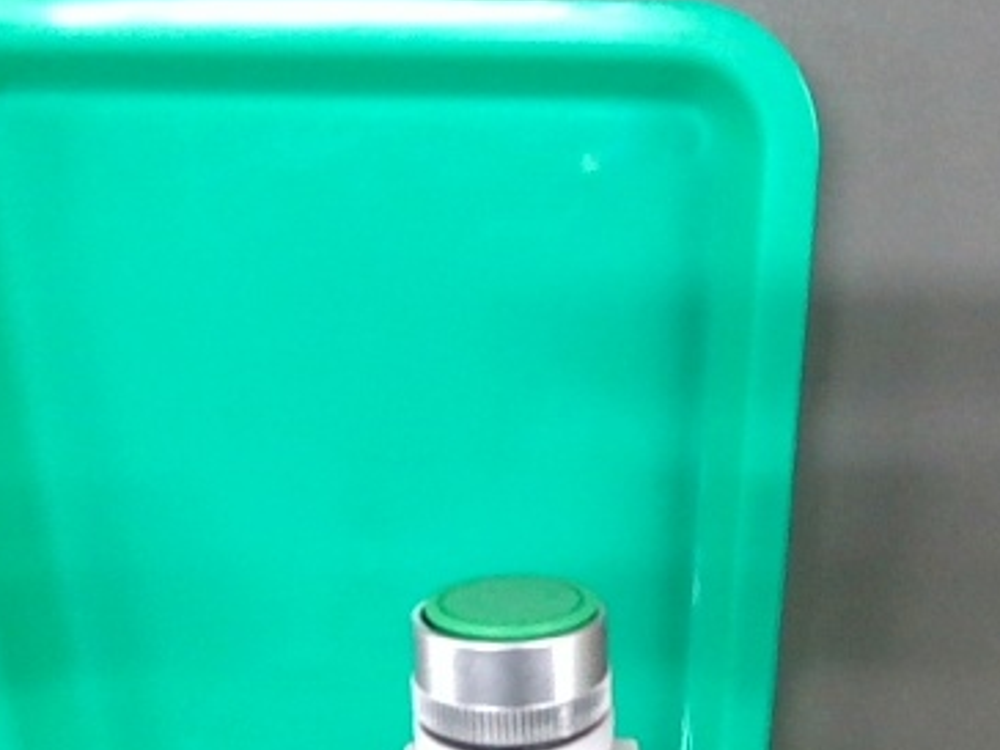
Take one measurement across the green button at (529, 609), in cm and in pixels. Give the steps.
True size ≈ 2.4 cm
Edges: (427, 609), (600, 609)
Apparent size = 600 − 427 = 173 px
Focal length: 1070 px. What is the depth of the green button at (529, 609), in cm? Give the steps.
Distance from the camera = focal length × true size ÷ apparent size = 1070 × 2.4 ÷ 173 = 14.8 cm
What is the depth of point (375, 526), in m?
0.350
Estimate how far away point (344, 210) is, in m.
0.314
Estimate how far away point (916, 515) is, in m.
0.340
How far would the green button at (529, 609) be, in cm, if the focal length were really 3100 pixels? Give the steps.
Distance from the camera = focal length × true size ÷ apparent size = 3100 × 2.4 ÷ 173 = 43.0 cm
